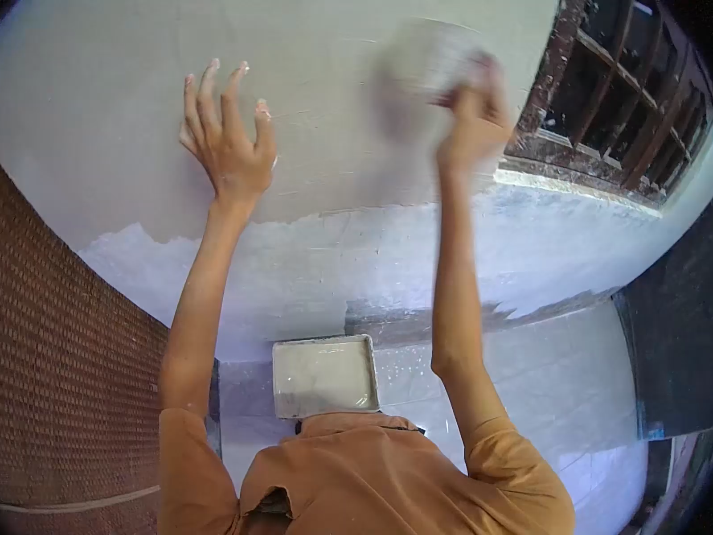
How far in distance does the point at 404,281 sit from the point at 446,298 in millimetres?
428

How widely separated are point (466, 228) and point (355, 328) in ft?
2.882

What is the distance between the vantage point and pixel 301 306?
0.802 m

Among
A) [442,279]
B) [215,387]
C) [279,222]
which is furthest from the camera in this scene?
[215,387]

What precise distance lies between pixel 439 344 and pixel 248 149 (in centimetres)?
31.4

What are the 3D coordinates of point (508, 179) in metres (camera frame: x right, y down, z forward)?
(0.283, -0.163, 0.431)

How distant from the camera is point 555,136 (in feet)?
1.251

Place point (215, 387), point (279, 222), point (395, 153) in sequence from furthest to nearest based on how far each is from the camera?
1. point (215, 387)
2. point (279, 222)
3. point (395, 153)

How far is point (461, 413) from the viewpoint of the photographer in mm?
274

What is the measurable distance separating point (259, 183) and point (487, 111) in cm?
24.7

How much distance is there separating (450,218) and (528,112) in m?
0.284

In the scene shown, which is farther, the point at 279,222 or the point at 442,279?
the point at 279,222

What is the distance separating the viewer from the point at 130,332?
73.9 cm

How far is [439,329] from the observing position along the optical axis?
0.328 meters

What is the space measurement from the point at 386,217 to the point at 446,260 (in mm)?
211

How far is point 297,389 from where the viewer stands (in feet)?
2.892

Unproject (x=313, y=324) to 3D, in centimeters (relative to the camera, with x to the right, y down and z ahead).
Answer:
(-15.3, 20.4, 95.1)

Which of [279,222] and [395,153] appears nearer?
[395,153]

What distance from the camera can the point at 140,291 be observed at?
0.527m

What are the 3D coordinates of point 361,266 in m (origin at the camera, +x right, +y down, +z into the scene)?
(0.012, -0.003, 0.639)

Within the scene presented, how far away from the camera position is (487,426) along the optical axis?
0.222 meters

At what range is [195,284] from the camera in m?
0.246
